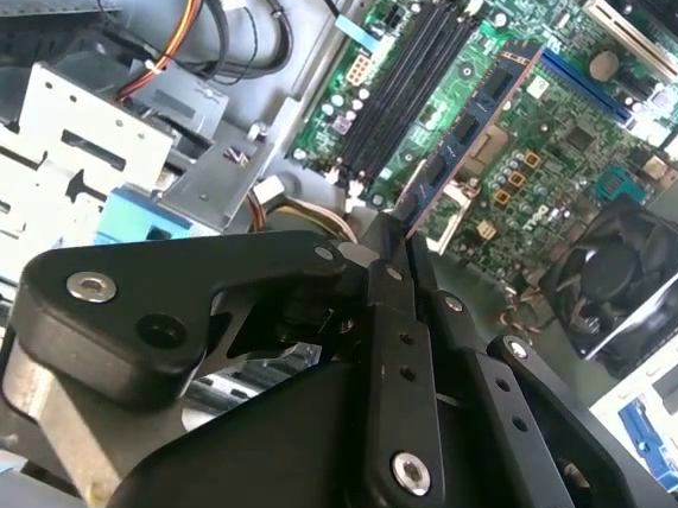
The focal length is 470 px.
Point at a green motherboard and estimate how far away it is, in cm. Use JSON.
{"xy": [578, 134], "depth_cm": 36.1}
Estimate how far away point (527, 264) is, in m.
0.417
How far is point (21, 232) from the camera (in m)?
0.234
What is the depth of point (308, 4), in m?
0.326
